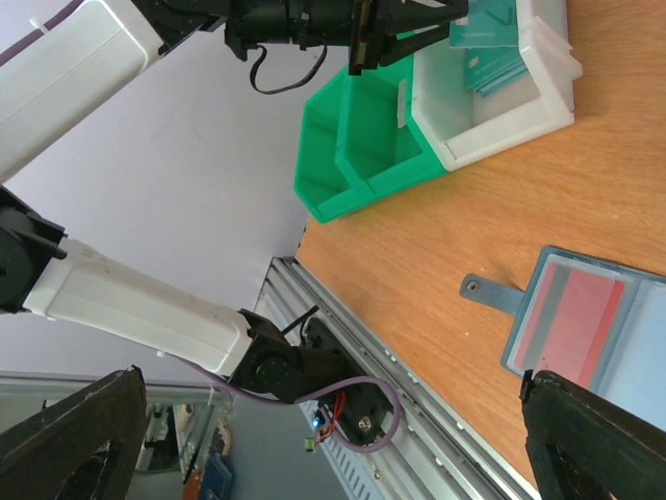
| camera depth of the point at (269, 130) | 27.2 in. |
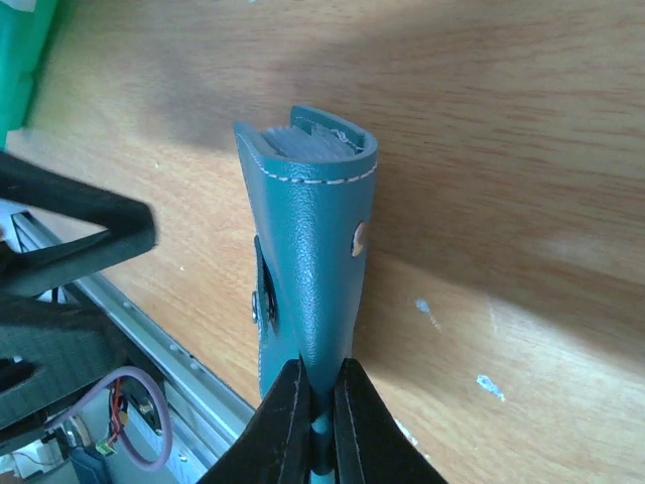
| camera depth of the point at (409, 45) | 4.0 in. |
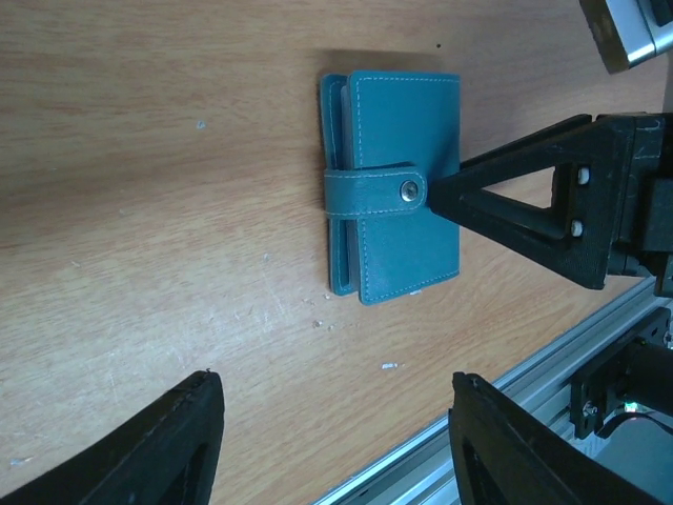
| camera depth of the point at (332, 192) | 7.2 in. |
